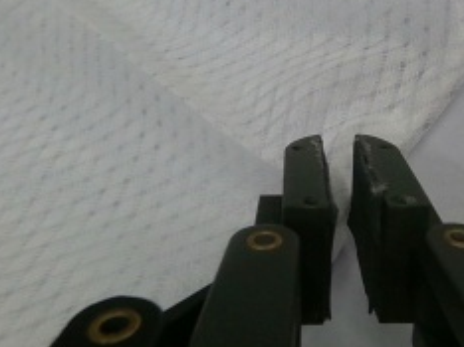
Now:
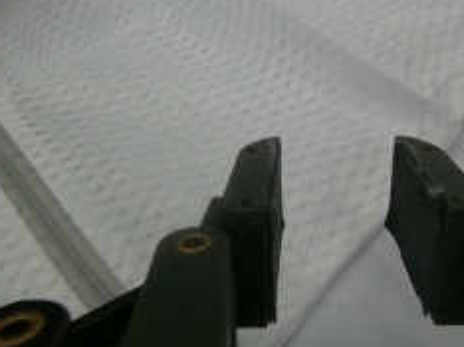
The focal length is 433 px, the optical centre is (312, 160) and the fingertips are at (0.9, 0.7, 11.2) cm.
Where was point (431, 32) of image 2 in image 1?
[318, 85]
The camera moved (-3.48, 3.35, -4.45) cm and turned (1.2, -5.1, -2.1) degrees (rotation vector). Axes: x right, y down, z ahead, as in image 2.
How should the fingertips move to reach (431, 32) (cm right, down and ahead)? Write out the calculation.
In image 1: (318, 85)
Lens distortion: small
With the camera's turn undone = (318, 85) rotated by (-1.2, 5.1, 2.1) degrees = (359, 95)
Disparity in x = 359 - 431 = -72 px
Pixels from centre = 359 - 312 = 47 px
Depth = (focal length · move right - pixels from centre · move ahead) / disparity = (433 · (-3.48) - 47 · (-4.45)) / (-72) = (-1506.84 - (-209.15)) / (-72) = -1297.69 / (-72) = 18.0 cm
Right of the camera = (x - centre x) · depth / focal length = (431 - 312) · 18.0 / 433 = 4.9 cm
Down from the camera = (y - centre y) · depth / focal length = (32 - 160) · 18.0 / 433 = -5.3 cm
Offset = (right, down, depth) - fingertips = (4.9, -5.3, 18.0) - (0.9, 0.7, 11.2) = (4.0, -6.0, 6.8) cm
Between the fingers? no
